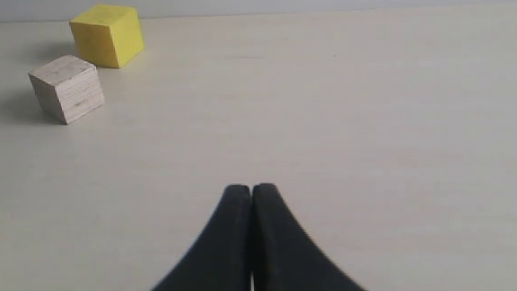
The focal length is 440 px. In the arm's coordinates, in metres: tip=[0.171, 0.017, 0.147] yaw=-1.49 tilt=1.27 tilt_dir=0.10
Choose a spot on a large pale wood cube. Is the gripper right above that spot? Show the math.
Large pale wood cube: pixel (65, 84)
Where the gripper would land: below the image
Offset right in the image ≈ -0.190 m
Offset up in the image ≈ 0.294 m
Image right, in the arm's axes = (cos(yaw), sin(yaw)) = (cos(-1.49), sin(-1.49)) = (0.081, -0.997)
Image up, in the arm's axes = (-sin(yaw), cos(yaw)) = (0.997, 0.081)
Move = offset right × image right + offset up × image up = -0.190 × (0.081, -0.997) + 0.294 × (0.997, 0.081) = (0.278, 0.213) m
New position = tip + move = (0.171, 0.017) + (0.278, 0.213) = (0.449, 0.230) m
Distance to move = √(0.278² + 0.213²) = 0.350 m
Lined up (within 0.02 m)? 0.350 ≥ 0.02, so no
